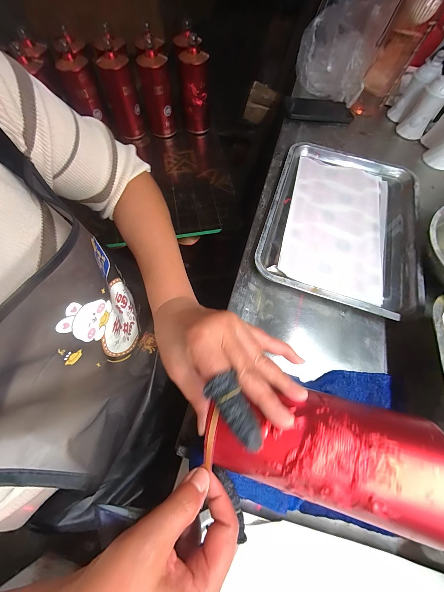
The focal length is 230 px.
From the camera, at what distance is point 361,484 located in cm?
16.1

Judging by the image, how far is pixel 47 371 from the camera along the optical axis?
17.9 centimetres

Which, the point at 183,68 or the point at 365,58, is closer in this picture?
the point at 365,58

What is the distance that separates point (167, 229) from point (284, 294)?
0.644 ft

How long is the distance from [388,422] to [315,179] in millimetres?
432

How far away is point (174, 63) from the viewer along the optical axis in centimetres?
64.8

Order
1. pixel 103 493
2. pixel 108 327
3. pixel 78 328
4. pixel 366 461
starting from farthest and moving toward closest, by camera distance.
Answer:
1. pixel 103 493
2. pixel 108 327
3. pixel 78 328
4. pixel 366 461

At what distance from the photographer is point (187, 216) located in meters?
0.596

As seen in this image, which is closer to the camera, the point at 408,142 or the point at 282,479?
the point at 282,479

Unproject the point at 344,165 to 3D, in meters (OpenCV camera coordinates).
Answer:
(0.256, -0.274, 0.485)

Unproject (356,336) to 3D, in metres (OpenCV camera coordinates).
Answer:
(0.196, 0.059, 0.341)

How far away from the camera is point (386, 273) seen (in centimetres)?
38.3

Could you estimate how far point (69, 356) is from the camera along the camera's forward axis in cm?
19.4

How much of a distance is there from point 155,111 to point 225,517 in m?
0.907

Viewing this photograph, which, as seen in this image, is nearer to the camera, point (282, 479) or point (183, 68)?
point (282, 479)

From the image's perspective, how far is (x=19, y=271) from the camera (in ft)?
0.540

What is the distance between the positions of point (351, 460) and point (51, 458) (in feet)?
0.655

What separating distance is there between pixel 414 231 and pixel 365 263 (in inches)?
4.33

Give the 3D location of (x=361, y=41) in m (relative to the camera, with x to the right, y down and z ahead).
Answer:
(0.307, -0.559, 0.505)

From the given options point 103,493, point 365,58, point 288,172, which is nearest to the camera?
point 103,493

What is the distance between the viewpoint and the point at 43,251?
0.183 meters

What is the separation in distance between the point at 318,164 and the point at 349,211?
130mm

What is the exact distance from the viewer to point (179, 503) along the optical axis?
0.541 ft
